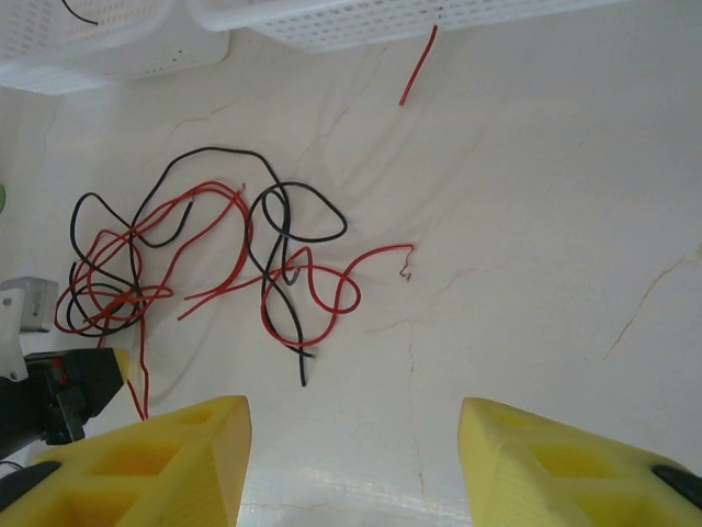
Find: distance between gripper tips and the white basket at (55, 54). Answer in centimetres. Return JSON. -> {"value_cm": 41.6}
